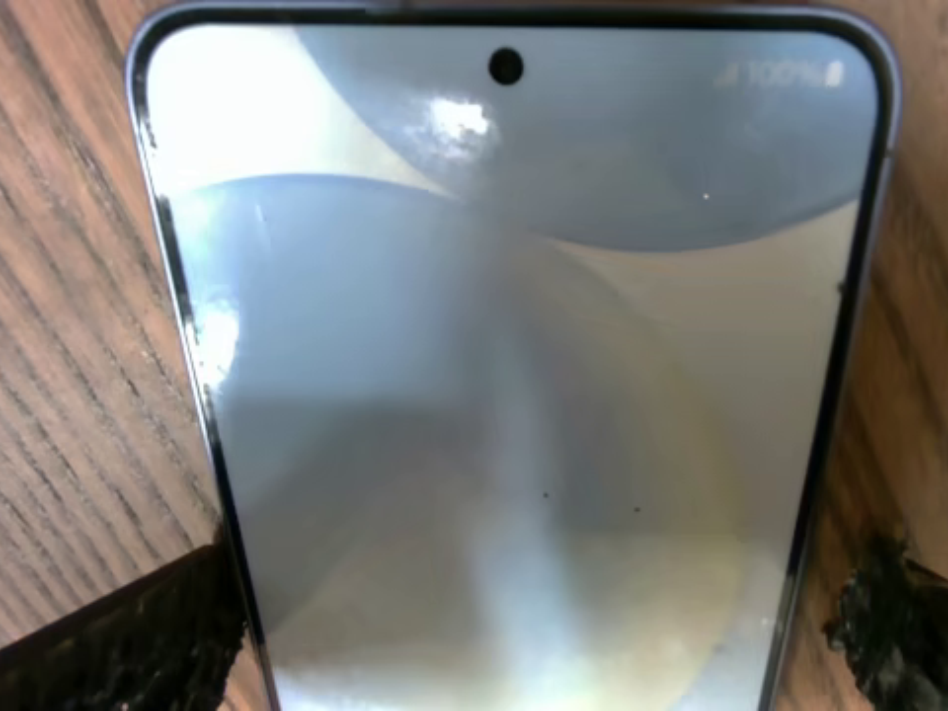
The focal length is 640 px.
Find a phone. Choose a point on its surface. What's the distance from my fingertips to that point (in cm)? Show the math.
Where the fingertips would meet: pixel (550, 583), depth ≈ 9.5 cm
Phone: pixel (518, 210), depth ≈ 6.9 cm
Ahead = object depth - fingertip depth = 6.9 - 9.5 = -2.6 cm
Right of the fingertips ≈ -0.3 cm
Down from the fingertips ≈ -5.0 cm
Distance = √(ahead² + right² + down²) = √((-2.6)² + (-0.3)² + (-5.0)²) = 5.6 cm
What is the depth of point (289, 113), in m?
0.067
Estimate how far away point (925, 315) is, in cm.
8.1
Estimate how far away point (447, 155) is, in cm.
6.7
